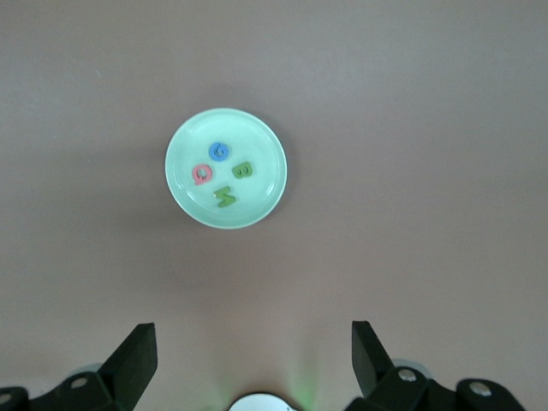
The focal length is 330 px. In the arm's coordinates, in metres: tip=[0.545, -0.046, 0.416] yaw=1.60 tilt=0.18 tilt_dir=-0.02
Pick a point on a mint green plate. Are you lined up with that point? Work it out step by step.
Mint green plate: at (225, 157)
Spot straight below the gripper: (268, 171)
Gap right in the image ~ -0.072 m
Gap up in the image ~ 0.023 m
Image right, in the arm's axes = (cos(yaw), sin(yaw)) = (cos(1.60), sin(1.60)) = (-0.029, 1.000)
Image up, in the arm's axes = (-sin(yaw), cos(yaw)) = (-1.000, -0.029)
Move = gap right * image right + gap up * image up = -0.072 * (-0.029, 1.000) + 0.023 * (-1.000, -0.029) = (-0.021, -0.073) m
Goal = tip + move = (0.545, -0.046) + (-0.021, -0.073) = (0.524, -0.119) m
Length of the move = sqrt((-0.021)**2 + (-0.073)**2) = 0.076 m
Lined up (within 0.02 m)? 0.076 >= 0.02, so no
